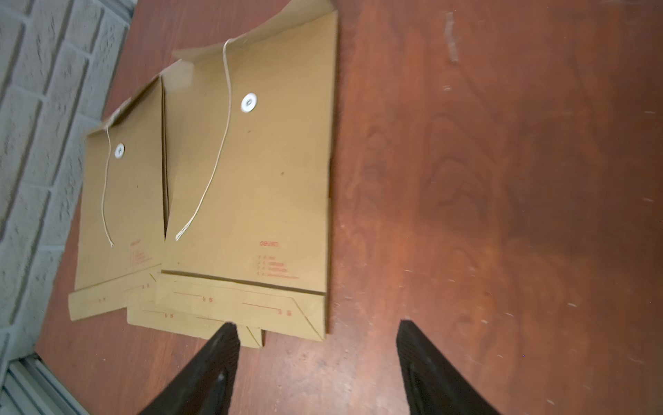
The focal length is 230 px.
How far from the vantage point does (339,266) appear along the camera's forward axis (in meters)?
0.23

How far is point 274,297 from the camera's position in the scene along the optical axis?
0.24m

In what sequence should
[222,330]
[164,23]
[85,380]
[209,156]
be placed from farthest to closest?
[164,23] > [85,380] > [209,156] > [222,330]

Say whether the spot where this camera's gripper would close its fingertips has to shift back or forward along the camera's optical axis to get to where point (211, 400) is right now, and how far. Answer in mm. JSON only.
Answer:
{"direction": "back", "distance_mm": 18}

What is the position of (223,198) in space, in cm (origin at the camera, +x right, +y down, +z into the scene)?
(-12.1, -0.6, 29.3)

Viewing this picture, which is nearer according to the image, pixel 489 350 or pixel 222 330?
pixel 222 330

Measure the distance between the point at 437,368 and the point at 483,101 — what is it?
0.689 ft

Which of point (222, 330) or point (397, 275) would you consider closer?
point (222, 330)

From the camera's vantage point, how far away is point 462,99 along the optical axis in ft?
0.68

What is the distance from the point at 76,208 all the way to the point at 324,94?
50.4 centimetres

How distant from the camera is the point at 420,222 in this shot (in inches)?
7.98

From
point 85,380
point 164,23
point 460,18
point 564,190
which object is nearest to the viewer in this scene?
point 564,190

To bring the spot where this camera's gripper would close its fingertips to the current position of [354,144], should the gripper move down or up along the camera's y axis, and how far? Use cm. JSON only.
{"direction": "up", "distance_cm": 10.7}

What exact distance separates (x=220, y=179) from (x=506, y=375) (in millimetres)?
328

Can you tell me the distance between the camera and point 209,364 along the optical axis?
2.76 inches

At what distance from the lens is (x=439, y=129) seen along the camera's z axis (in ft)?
0.69

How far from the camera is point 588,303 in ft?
0.51

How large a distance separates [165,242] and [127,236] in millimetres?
88

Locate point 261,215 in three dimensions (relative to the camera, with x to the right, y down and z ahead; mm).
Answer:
(-67, 12, 268)

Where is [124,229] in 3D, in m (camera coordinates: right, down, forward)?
(-0.302, 0.038, 0.360)

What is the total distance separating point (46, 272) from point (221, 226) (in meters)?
0.45

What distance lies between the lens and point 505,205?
0.597 ft

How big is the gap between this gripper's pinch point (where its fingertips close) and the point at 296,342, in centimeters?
15.6

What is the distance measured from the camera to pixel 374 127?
0.23 metres

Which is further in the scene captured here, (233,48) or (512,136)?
(233,48)

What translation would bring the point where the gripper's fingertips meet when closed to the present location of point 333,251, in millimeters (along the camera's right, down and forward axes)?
(12, -7, 134)

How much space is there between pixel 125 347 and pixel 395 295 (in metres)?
0.37
